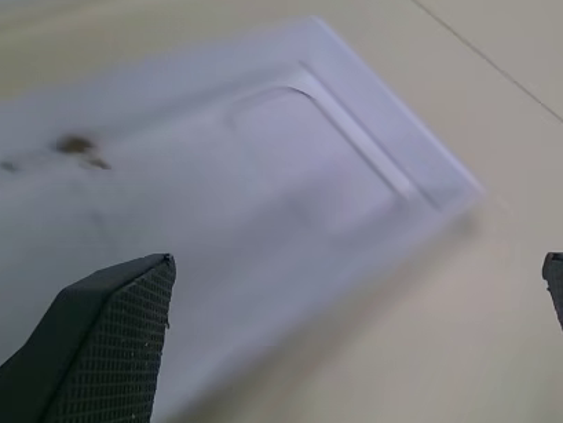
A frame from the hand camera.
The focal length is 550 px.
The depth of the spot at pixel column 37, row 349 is seven centimetres.
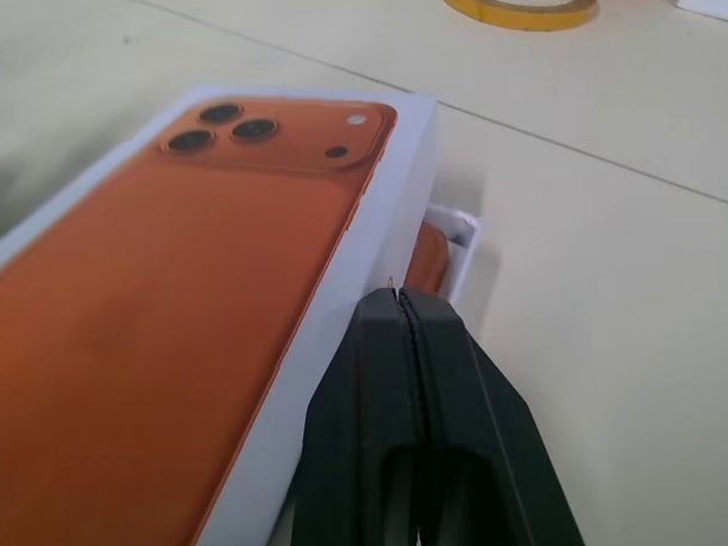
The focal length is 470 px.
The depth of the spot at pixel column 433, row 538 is six centimetres.
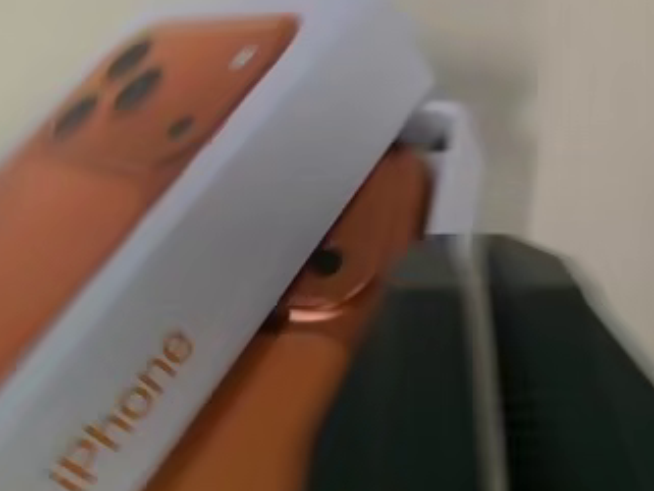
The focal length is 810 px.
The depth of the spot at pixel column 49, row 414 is eleven centimetres.
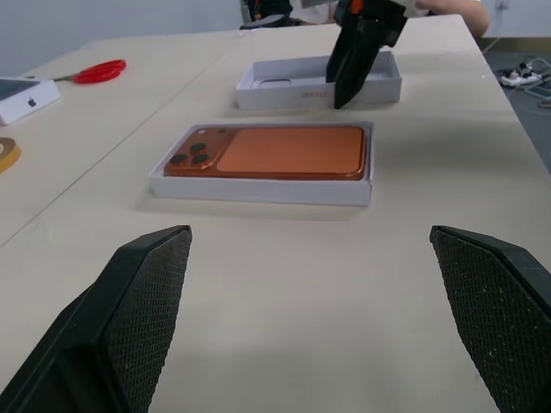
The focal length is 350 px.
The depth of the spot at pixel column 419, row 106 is thirty-six centimetres.
